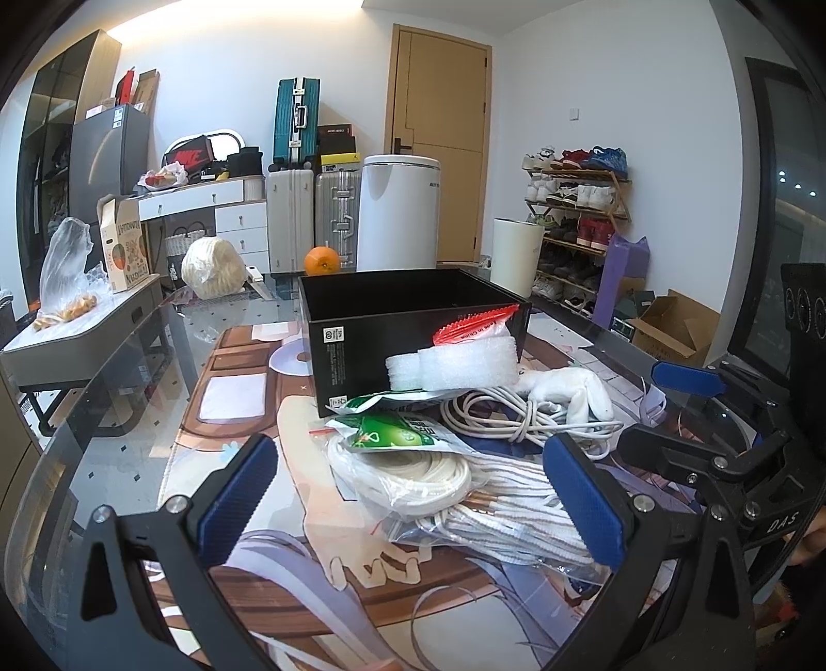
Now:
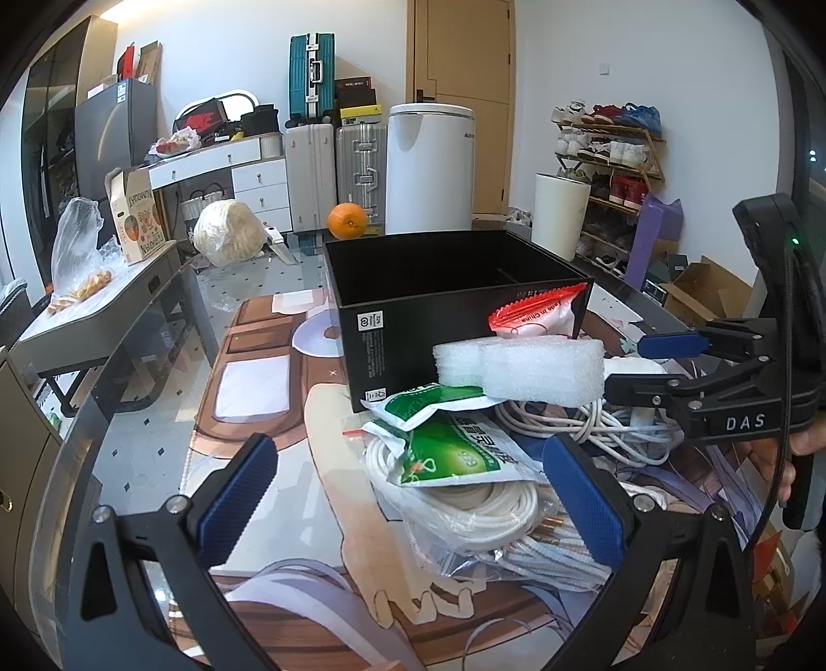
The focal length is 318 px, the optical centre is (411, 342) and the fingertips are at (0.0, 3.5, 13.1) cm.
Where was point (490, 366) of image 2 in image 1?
[426, 365]
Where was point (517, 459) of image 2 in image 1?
[452, 442]
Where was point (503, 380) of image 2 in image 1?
[436, 374]
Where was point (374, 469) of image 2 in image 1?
[334, 457]
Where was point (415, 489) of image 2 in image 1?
[365, 463]
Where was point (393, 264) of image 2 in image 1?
[355, 292]
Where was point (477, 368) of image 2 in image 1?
[418, 370]
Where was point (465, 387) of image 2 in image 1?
[411, 390]
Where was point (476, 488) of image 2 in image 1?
[416, 460]
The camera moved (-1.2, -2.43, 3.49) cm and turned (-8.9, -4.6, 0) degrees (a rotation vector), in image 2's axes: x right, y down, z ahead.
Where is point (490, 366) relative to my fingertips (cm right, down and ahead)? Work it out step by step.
In image 1: (426, 365)
Lens distortion: small
With the camera's turn undone = (426, 365) rotated by (8.9, 4.6, 0) degrees = (452, 315)
Parallax in y = 315 - 366 = -51 px
Pixels from centre = 315 - 342 = -27 px
Depth = (focal length · move down - pixels from centre · move ahead) / parallax = (318 · (-2.43) - (-27) · 3.49) / (-51) = (-772.74 - (-94.23)) / (-51) = -678.51 / (-51) = 13.3 cm
Right of the camera = (x - centre x) · depth / focal length = (490 - 411) · 13.3 / 318 = 3.3 cm
Down from the camera = (y - centre y) · depth / focal length = (366 - 342) · 13.3 / 318 = 1.0 cm
Offset = (right, down, depth) - fingertips = (3.3, 1.0, 13.3) - (0.0, 3.5, 13.1) = (3.3, -2.5, 0.2) cm
Is that point where the fingertips would close? no
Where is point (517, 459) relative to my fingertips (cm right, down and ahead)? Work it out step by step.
In image 1: (452, 442)
Lens distortion: too large to triangulate
Depth by eye ≈ 12.6 cm
Right of the camera ≈ 4.6 cm
Down from the camera ≈ 5.1 cm
Offset = (right, down, depth) - fingertips = (4.6, 5.1, 12.6) - (0.0, 3.5, 13.1) = (4.6, 1.6, -0.5) cm
Is that point where the fingertips would close? maybe
